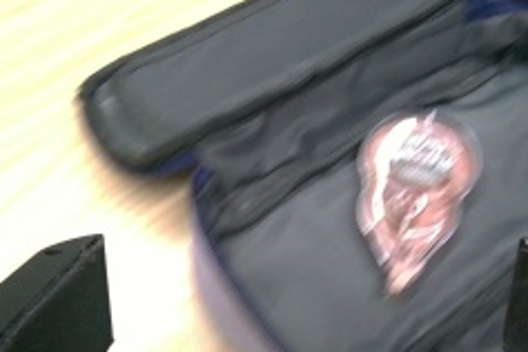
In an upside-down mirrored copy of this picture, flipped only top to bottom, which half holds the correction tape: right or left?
right
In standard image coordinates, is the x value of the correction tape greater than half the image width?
yes
